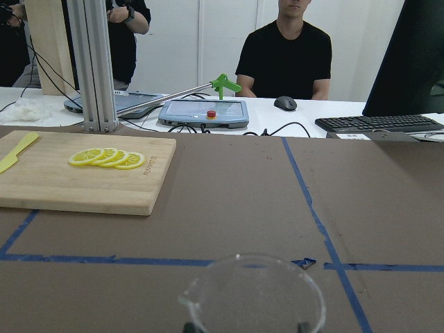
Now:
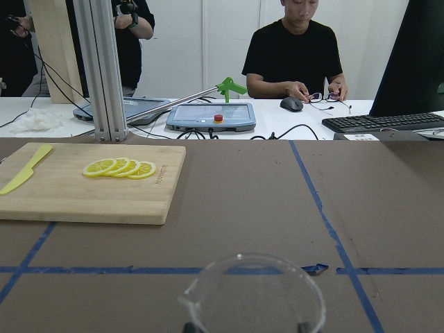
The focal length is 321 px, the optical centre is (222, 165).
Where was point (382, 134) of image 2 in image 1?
[374, 135]
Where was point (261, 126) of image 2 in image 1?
[254, 123]
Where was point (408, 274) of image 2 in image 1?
[396, 270]
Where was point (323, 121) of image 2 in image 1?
[316, 120]
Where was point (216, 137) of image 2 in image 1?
[207, 131]
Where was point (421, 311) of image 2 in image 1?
[408, 307]
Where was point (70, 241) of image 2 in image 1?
[52, 230]
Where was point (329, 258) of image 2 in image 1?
[318, 253]
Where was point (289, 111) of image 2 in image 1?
[283, 110]
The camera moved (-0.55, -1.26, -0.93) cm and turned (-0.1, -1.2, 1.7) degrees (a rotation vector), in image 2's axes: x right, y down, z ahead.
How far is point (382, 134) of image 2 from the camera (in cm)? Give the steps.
In image 1: (374, 135)
Lens distortion: small
Without the rotation = (374, 135) rotated by (0.1, 1.2, -1.7) degrees = (381, 129)
Disparity in y = 129 - 134 = -5 px, too small to triangulate
Depth ~ 86.5 cm
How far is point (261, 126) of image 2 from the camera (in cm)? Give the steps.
In image 1: (254, 123)
Lens distortion: small
Without the rotation = (254, 123) rotated by (0.1, 1.2, -1.7) degrees = (260, 121)
Disparity in y = 121 - 126 = -5 px, too small to triangulate
Depth ~ 108.8 cm
